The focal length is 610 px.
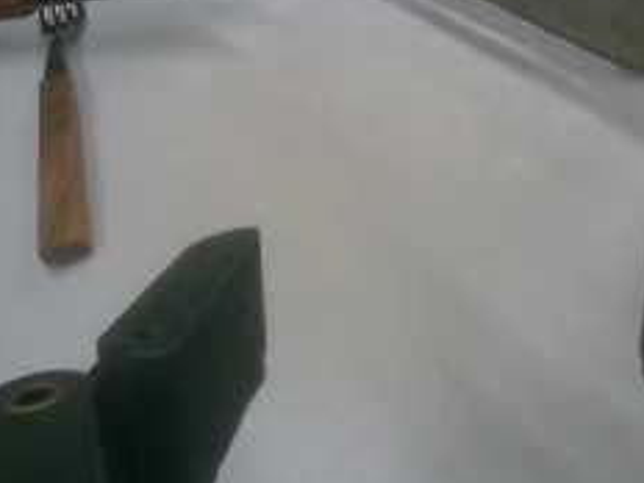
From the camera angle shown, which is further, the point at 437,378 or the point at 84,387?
the point at 437,378

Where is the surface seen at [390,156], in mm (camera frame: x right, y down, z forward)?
(25, -31, 216)

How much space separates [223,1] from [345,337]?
0.195 metres

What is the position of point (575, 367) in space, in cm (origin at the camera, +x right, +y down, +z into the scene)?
(6.9, 3.4, 15.7)

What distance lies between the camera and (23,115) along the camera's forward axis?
11.31 inches

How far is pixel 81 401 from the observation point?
2.63 inches

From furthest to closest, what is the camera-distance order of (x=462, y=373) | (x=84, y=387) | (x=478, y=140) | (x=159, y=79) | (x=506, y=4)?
(x=159, y=79) → (x=506, y=4) → (x=478, y=140) → (x=462, y=373) → (x=84, y=387)

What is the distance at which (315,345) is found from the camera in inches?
7.20

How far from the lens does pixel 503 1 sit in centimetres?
23.6

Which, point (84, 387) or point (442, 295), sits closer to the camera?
point (84, 387)

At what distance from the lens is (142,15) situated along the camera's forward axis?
0.309 m

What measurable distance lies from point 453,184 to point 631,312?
7.1cm

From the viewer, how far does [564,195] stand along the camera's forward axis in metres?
0.187

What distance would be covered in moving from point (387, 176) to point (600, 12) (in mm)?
94

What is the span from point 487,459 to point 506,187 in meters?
0.088

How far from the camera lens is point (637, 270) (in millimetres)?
166

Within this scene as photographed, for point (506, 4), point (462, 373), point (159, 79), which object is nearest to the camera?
point (462, 373)

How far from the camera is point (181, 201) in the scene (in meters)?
0.231

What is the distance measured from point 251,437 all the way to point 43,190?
0.425ft

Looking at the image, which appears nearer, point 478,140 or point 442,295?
point 442,295

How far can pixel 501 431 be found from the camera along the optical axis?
154 millimetres

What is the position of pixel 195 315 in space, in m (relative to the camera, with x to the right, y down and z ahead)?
(-0.015, 0.009, 0.074)

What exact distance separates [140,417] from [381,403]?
0.108 m
